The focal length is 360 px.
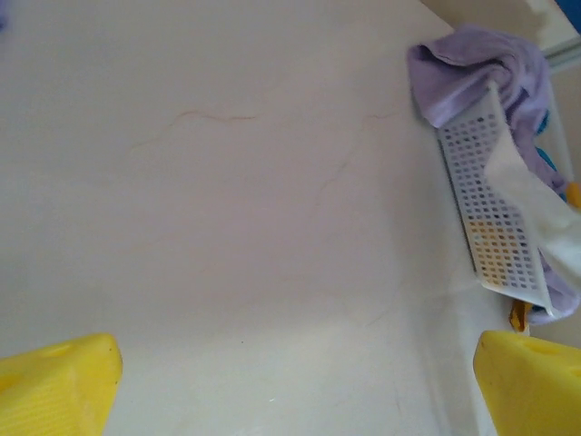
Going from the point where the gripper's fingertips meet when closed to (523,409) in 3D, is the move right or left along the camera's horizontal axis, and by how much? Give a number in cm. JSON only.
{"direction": "right", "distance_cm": 4.8}

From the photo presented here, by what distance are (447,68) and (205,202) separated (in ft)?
1.331

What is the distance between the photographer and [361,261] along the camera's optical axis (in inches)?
15.82

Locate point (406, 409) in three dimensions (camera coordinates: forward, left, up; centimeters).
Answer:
(42.1, -13.7, -22.8)

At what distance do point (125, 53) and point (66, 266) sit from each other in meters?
0.160

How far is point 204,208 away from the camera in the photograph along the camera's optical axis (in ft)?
0.951

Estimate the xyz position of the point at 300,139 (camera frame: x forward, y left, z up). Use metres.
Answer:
(0.365, -0.010, 0.080)

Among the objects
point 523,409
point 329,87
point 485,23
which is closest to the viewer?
point 523,409

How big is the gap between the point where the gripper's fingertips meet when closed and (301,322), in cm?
25.4

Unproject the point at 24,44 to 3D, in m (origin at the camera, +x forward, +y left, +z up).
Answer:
(0.226, 0.170, 0.111)

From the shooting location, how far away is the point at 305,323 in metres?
0.341

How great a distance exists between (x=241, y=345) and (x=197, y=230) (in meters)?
0.102

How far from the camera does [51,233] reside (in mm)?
223

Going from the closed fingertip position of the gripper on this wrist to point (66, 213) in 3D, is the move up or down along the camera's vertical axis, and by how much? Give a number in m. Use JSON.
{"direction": "up", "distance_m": 0.038}

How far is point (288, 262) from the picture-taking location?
337mm

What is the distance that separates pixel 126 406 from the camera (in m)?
0.237

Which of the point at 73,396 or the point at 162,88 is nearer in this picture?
the point at 73,396

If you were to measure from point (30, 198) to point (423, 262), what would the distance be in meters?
0.434

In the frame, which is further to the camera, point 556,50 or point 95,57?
point 556,50

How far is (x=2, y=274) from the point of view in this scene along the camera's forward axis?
20.5 centimetres

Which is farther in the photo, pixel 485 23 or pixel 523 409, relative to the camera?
pixel 485 23

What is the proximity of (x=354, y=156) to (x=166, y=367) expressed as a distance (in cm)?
28.9

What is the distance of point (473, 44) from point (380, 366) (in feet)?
1.460

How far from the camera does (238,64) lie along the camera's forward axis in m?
0.328

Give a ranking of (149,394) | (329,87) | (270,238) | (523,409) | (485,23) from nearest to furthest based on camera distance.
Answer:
(523,409) → (149,394) → (270,238) → (329,87) → (485,23)

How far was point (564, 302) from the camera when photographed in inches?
19.62

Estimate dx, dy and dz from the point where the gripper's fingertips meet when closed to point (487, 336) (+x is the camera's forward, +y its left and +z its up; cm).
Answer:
(-0.4, -4.8, 0.5)
